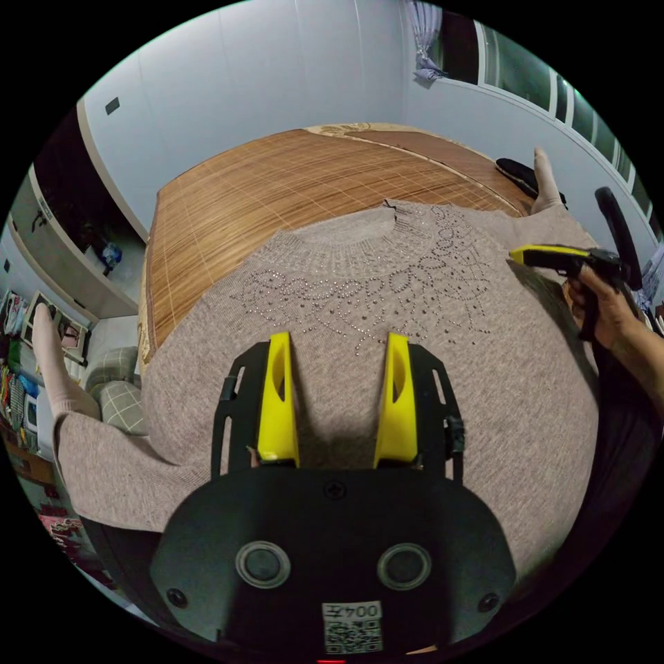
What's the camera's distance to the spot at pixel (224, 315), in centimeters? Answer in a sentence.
Relative to the camera, the spot at pixel (224, 315) sits at a depth of 22.9 cm.
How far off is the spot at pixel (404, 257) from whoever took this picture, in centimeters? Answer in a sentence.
The distance between the lens and the spot at pixel (404, 257) is 26.3 cm.
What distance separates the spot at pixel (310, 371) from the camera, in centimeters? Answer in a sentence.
Relative to the camera, the spot at pixel (310, 371) sits at a depth of 19.7 cm.
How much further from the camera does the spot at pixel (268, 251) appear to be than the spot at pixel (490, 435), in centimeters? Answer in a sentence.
Along the optical axis, the spot at pixel (268, 251) is offset behind the spot at pixel (490, 435) by 11.2 cm.
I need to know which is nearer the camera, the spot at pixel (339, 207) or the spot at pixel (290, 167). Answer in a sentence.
Of the two, the spot at pixel (339, 207) and the spot at pixel (290, 167), the one nearest the camera is the spot at pixel (339, 207).
